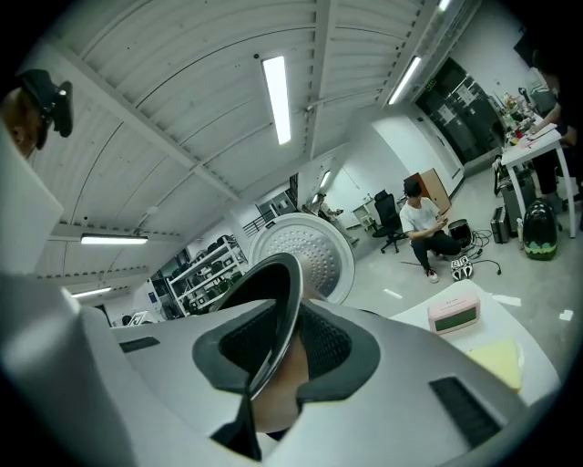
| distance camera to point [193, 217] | 289 centimetres |
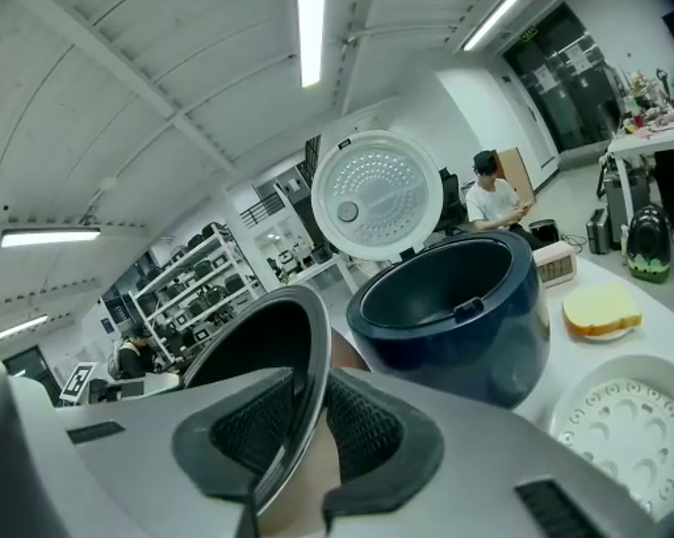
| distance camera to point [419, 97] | 258 centimetres |
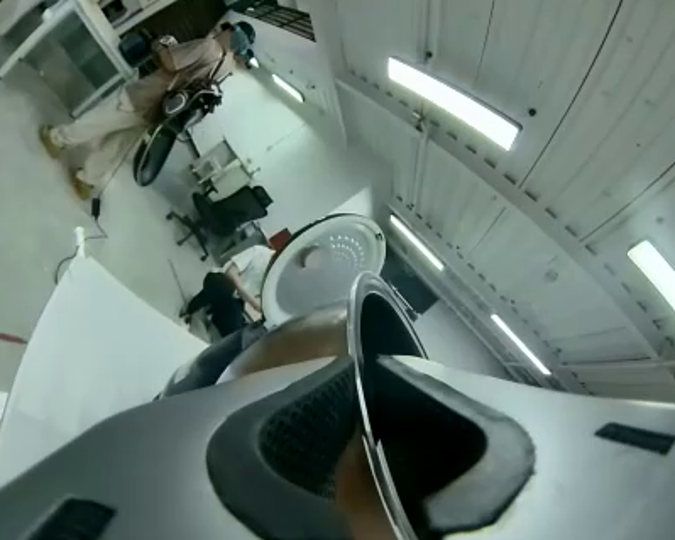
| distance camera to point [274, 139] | 408 centimetres |
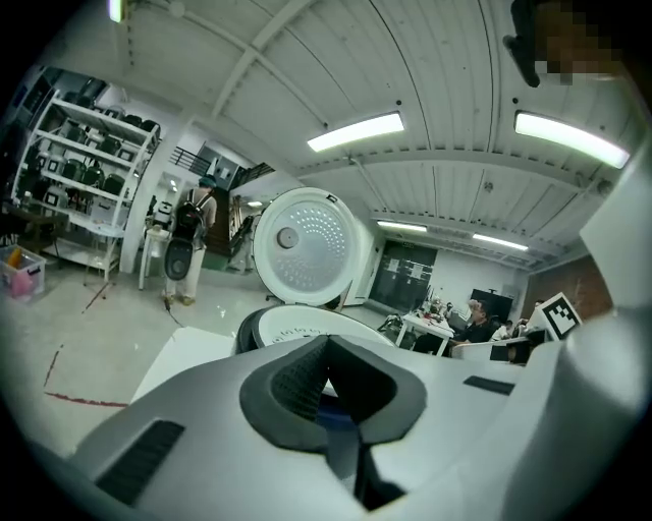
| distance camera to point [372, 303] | 462 centimetres |
